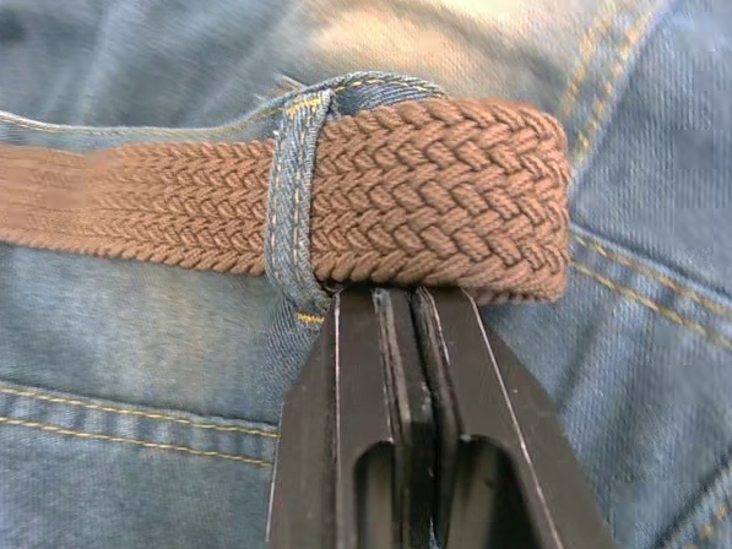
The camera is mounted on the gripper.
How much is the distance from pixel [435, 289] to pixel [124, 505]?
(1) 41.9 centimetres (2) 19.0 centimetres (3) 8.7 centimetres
(3) 8.7 centimetres
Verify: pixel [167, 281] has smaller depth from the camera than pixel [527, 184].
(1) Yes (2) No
(2) No
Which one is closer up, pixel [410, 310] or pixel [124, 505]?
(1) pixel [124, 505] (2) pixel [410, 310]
(2) pixel [410, 310]
